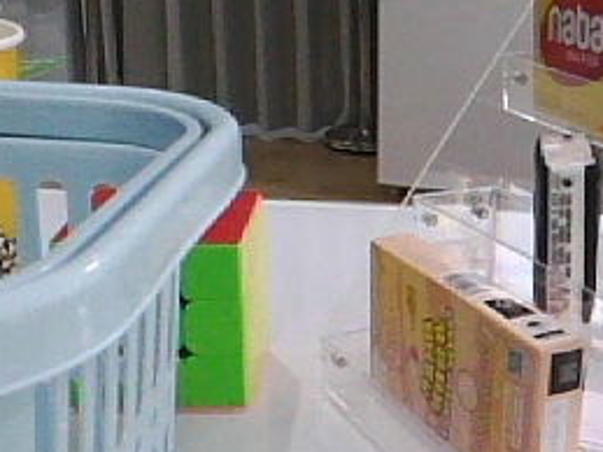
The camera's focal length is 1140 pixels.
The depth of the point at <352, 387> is 0.604 metres.
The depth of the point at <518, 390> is 0.462 metres.
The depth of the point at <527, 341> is 0.454 metres.
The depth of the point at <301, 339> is 0.673 metres.
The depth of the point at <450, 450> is 0.526 metres.
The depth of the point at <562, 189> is 0.479 metres.
